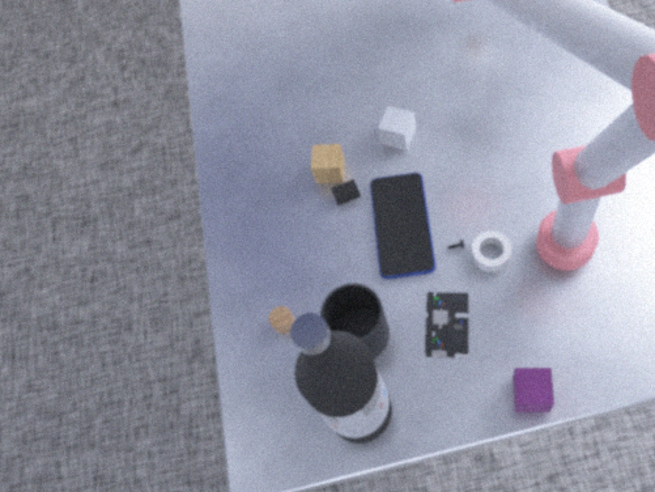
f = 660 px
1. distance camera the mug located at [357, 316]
33 in
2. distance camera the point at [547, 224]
32 in
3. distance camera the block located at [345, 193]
36 in
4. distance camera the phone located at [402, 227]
35 in
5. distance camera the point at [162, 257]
79 in
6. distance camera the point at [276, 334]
34 in
